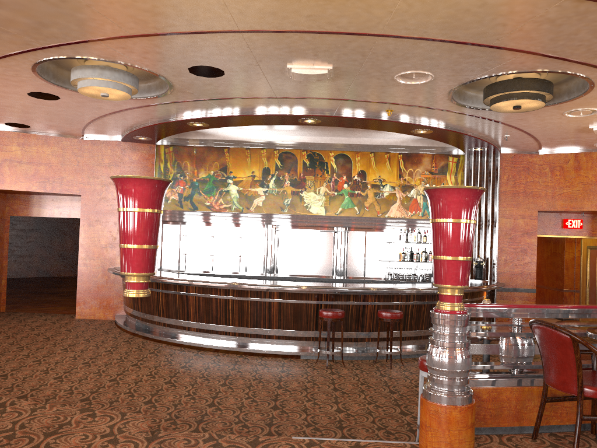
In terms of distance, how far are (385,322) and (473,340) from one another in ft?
6.71

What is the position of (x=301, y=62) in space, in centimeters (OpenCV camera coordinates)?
(3, -183, 561)

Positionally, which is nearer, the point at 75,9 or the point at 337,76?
the point at 75,9

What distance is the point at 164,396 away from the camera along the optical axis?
540cm

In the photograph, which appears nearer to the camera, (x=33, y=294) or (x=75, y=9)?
(x=75, y=9)

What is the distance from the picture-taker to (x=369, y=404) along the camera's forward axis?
17.6ft

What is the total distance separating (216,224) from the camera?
10.7 metres

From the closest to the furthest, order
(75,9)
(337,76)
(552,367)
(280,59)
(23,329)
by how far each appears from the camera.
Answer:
1. (552,367)
2. (75,9)
3. (280,59)
4. (337,76)
5. (23,329)

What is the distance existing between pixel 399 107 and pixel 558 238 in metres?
7.77

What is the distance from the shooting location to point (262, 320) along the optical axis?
24.9 ft

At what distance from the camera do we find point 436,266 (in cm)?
321

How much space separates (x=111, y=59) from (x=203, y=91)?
1398 millimetres

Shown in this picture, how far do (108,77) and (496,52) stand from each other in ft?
14.3

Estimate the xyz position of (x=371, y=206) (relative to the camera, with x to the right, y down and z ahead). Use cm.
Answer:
(147, -49, 1045)

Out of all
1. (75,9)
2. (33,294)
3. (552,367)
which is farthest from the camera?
(33,294)

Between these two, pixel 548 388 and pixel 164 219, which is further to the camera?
pixel 164 219

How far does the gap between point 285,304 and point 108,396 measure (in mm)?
2894

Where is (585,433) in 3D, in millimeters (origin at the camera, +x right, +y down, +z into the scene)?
(1992, 1404, 3586)

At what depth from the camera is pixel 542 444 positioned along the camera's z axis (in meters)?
3.35

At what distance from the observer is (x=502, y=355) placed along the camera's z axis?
3608 mm

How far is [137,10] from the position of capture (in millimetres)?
4476

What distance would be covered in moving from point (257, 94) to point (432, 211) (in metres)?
4.25

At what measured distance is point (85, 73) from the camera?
241 inches
